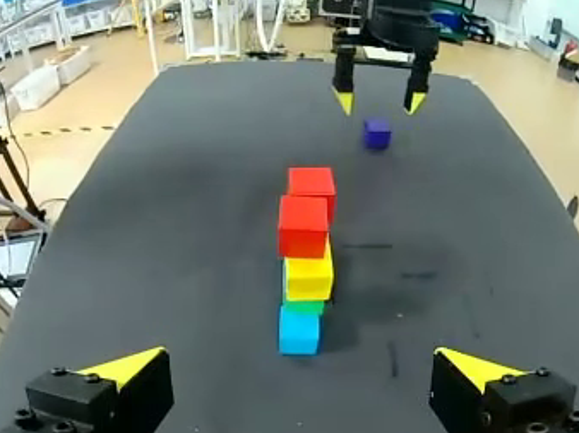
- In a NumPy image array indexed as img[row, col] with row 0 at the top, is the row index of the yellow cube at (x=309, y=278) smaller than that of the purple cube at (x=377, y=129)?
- no
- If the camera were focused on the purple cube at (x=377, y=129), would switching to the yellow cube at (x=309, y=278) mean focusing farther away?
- no
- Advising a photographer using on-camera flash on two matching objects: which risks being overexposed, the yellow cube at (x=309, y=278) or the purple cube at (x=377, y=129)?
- the yellow cube
